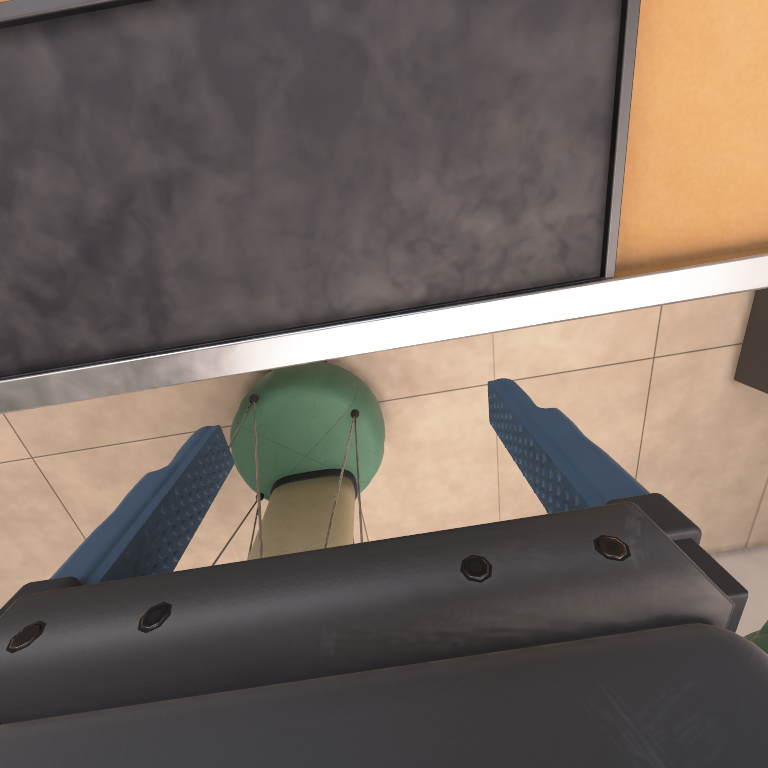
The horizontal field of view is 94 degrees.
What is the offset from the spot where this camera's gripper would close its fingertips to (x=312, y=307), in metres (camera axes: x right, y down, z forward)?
(-0.069, -0.103, 0.252)

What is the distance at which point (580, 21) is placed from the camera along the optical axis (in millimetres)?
316

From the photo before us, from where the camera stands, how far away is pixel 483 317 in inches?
15.61

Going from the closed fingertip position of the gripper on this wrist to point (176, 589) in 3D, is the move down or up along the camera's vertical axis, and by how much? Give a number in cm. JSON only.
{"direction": "down", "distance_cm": 1.8}

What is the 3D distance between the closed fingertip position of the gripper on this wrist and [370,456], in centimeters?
106.5

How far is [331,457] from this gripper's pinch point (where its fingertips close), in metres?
1.073

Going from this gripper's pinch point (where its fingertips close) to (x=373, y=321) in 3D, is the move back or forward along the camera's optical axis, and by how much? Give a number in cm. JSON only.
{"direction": "forward", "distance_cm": 24.2}

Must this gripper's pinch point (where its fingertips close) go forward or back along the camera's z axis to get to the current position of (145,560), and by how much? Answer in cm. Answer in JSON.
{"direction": "back", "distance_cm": 5.5}

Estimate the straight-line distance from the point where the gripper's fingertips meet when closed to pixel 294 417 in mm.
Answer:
1014

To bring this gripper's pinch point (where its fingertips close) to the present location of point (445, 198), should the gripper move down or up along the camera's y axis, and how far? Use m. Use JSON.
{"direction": "up", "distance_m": 0.206}

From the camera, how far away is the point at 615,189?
361 millimetres

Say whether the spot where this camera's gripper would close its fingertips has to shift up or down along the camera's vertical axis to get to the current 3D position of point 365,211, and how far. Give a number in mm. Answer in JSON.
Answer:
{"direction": "up", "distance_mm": 194}

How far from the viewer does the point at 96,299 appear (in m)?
0.390

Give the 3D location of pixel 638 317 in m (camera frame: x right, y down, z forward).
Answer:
(0.904, -0.236, 1.273)

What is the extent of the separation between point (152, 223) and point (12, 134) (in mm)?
131

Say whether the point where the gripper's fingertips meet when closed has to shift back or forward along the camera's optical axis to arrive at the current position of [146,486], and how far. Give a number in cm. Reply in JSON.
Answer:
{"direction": "back", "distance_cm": 3.9}

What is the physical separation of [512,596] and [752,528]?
248.7cm

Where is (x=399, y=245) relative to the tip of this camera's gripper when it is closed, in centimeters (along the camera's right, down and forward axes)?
(2.8, -16.4, 23.1)

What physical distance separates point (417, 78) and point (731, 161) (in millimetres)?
343

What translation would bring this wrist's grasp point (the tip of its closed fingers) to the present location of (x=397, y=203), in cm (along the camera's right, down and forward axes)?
(2.5, -20.1, 21.5)
